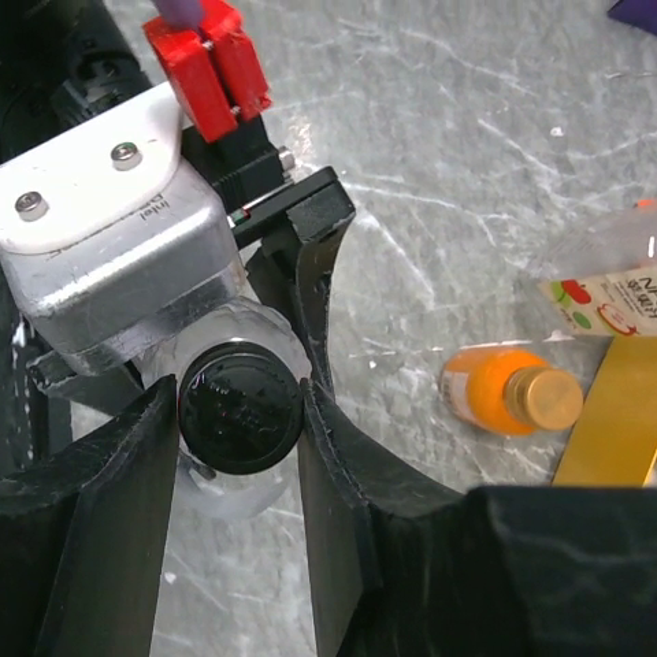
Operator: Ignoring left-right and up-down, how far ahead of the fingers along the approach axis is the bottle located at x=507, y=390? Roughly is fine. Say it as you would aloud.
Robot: one hundred fifteen millimetres
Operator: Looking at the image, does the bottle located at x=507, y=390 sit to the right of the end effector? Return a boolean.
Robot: true
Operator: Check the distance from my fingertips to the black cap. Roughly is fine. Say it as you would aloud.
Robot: eighteen millimetres
